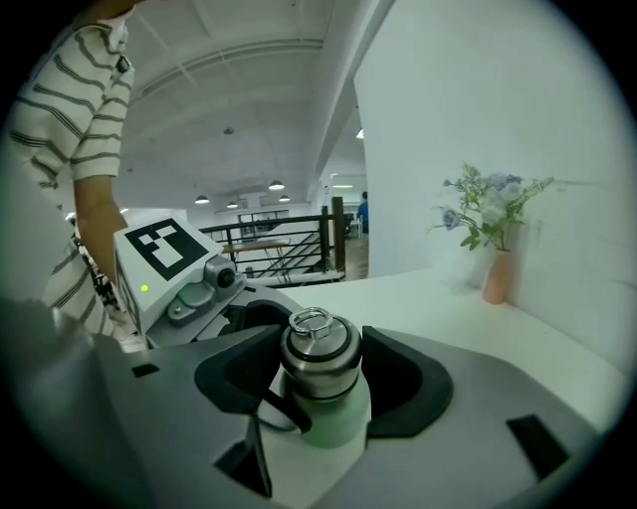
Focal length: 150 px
The camera sees the lid at 318,349 at a depth of 0.074 m.
Of the point at 319,383 and the point at 337,227, the lower depth value goes to the point at 319,383.
The camera sees the point at 293,329 at a depth of 0.085 m.
From the camera's viewpoint, the closer of the point at 333,289 and the point at 330,147 is the point at 333,289.
The distance separating the point at 293,329 and the lid at 318,349 is roughly 0.020 m.
